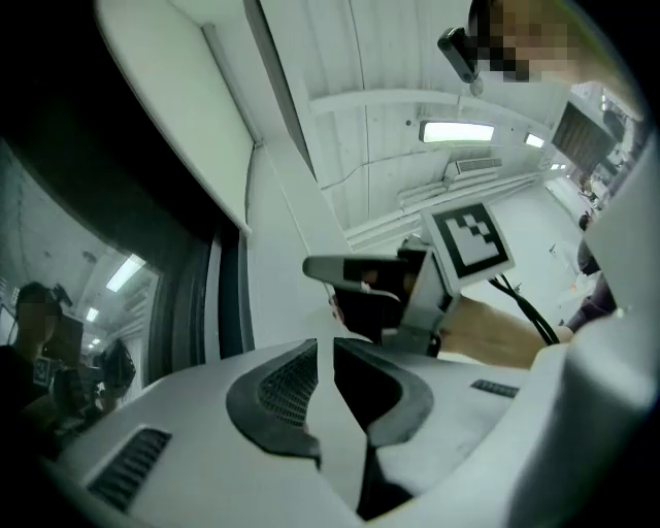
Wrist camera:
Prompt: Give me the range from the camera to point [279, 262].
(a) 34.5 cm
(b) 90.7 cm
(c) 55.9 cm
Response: (a)

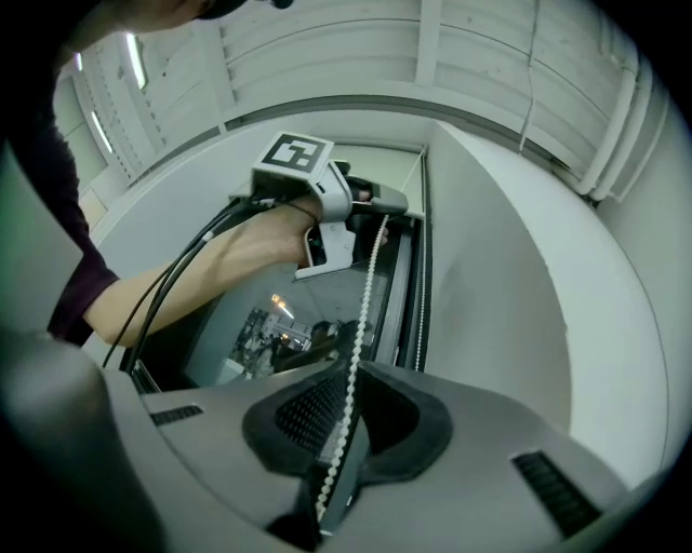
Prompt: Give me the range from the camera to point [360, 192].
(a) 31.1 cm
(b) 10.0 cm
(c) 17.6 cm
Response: (c)

